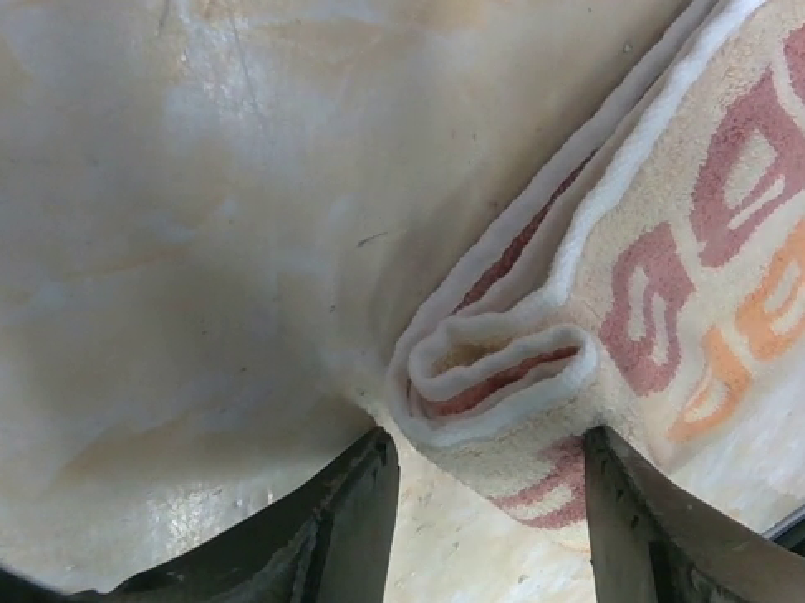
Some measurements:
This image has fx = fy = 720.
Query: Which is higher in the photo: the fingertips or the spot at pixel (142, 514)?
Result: The fingertips are higher in the photo.
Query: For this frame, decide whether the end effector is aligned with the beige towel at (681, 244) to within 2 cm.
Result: no
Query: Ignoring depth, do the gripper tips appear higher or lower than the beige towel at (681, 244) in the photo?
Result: The gripper tips are lower in the photo.
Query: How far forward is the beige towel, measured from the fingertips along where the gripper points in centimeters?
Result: About 4.2 cm, forward only.
